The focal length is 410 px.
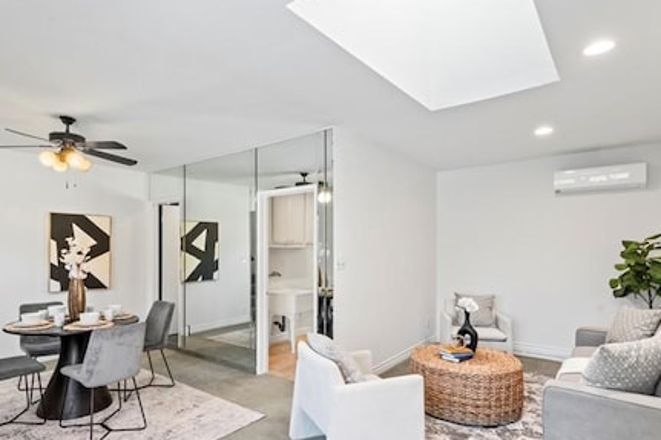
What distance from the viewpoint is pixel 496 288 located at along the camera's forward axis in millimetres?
5793

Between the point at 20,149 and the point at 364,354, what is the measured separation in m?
4.63

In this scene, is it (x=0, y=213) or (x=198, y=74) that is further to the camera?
(x=0, y=213)

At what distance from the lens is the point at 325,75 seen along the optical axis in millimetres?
2877

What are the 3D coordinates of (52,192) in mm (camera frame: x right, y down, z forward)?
(-3639, -353, 5018)

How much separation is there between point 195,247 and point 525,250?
177 inches

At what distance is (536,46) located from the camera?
10.00 ft

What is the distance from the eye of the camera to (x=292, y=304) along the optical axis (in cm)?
534

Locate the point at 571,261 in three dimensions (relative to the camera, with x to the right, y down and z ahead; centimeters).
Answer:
(297, 54, 535)

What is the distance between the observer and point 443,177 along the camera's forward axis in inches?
248

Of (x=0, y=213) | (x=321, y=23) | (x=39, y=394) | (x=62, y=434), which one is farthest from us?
(x=0, y=213)

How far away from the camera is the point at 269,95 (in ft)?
10.5

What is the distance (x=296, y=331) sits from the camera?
5.54m

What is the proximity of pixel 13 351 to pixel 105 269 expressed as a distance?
58.2 inches

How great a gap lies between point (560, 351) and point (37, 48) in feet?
20.2

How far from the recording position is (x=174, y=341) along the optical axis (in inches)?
221

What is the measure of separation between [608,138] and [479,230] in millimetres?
1839

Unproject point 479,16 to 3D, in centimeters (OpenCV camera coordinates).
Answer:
(102, -141, 305)

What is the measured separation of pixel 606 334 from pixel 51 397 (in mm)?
5048

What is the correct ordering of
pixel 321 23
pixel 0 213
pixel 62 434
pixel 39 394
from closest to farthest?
pixel 321 23 < pixel 62 434 < pixel 39 394 < pixel 0 213

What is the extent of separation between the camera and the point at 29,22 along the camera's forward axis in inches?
82.2

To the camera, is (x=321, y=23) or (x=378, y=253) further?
(x=378, y=253)

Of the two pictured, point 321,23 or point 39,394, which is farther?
point 39,394
